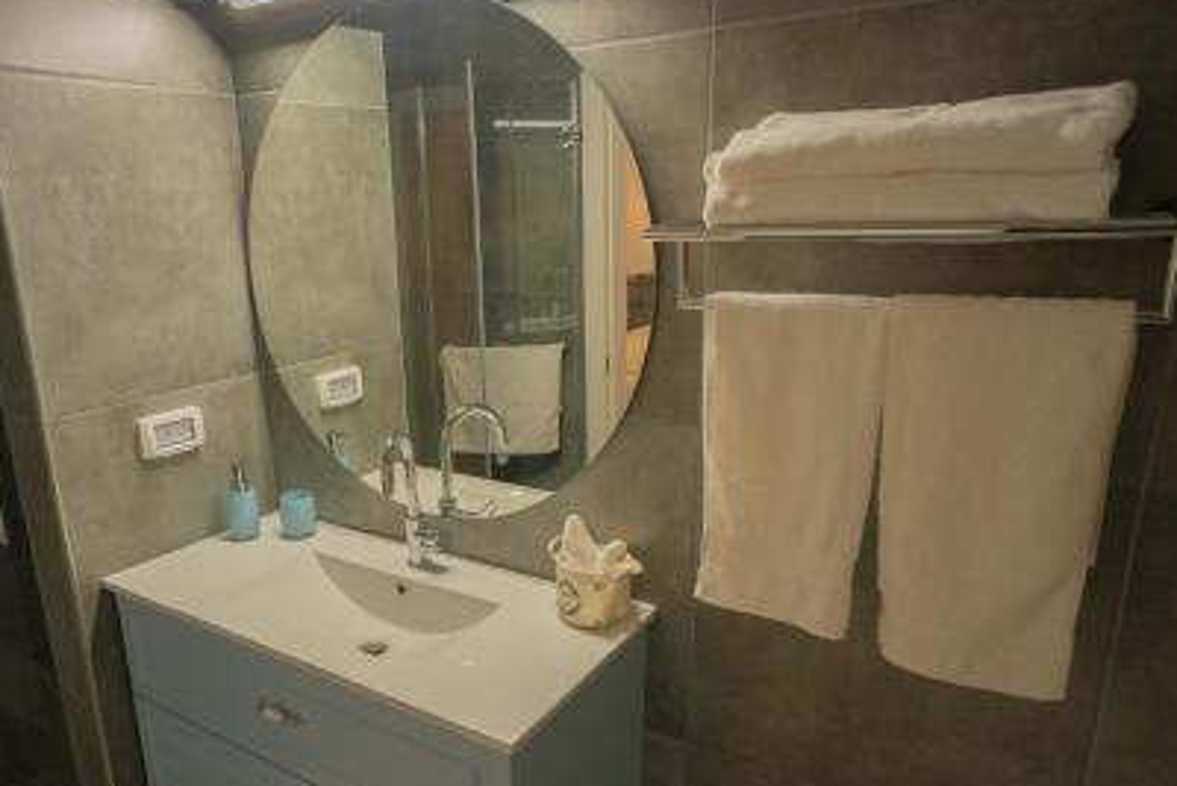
Identify the one closer to the camera: the white countertop located at <422, 660> or the white folded towel located at <940, 136>.
A: the white countertop B: the white folded towel

B

I wonder which is bigger, the white countertop located at <422, 660> or the small white towel on shelf located at <928, 163>.
A: the white countertop B: the small white towel on shelf

A

